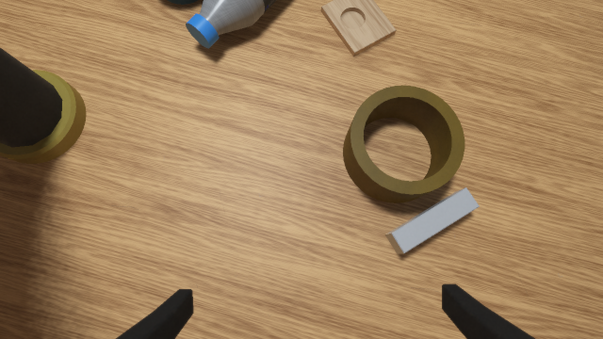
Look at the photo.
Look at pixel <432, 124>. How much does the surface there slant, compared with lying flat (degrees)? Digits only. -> 90
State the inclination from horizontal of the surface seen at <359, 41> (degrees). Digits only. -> 0
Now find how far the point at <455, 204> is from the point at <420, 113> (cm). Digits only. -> 8.9
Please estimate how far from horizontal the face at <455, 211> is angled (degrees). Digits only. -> 0
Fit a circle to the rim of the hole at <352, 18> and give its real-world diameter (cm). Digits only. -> 2.7
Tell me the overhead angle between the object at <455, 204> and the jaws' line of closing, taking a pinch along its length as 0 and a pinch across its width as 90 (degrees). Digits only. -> 29
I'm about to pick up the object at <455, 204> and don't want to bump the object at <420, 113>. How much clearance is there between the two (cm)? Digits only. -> 1.3
